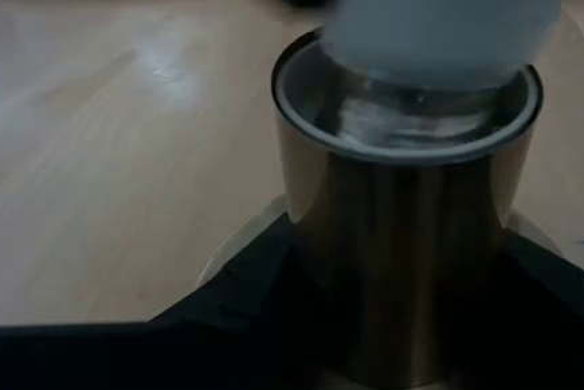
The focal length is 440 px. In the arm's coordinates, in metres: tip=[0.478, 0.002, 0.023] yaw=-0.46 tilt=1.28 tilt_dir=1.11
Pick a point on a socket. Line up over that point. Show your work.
Socket: pixel (407, 237)
Where the gripper would land: (386, 298)
Error right in the image ≈ -0.001 m
Error up in the image ≈ -0.030 m (as if seen from straight overhead; perspective puts the point's pixel above the landing spot)
Image right, in the arm's axes = (cos(yaw), sin(yaw)) = (cos(-0.46), sin(-0.46)) = (0.896, -0.444)
Image up, in the arm's axes = (-sin(yaw), cos(yaw)) = (0.444, 0.896)
Move = error right · image right + error up · image up = -0.001 · (0.896, -0.444) + (-0.030) · (0.444, 0.896) = (-0.014, -0.026) m
Target = tip + move = (0.478, 0.002) + (-0.014, -0.026) = (0.464, -0.024) m
Length of the move = √((-0.014)² + (-0.026)²) = 0.030 m
Already lined up (within 0.02 m)? 0.030 ≥ 0.02, so no
